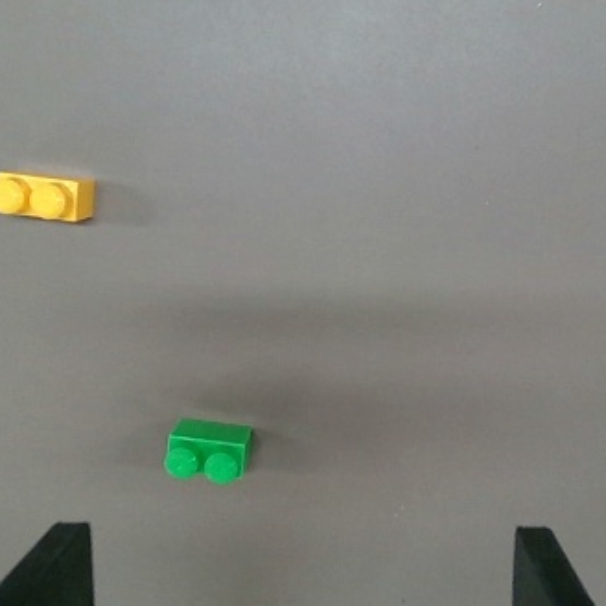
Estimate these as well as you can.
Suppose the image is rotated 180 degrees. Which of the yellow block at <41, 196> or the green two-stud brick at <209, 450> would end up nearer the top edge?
The green two-stud brick.
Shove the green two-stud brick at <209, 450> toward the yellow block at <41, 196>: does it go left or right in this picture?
Left.
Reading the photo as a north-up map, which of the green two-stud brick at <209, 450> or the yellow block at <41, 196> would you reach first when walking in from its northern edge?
The yellow block.
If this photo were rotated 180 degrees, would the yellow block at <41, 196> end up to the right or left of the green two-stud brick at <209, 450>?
Right.
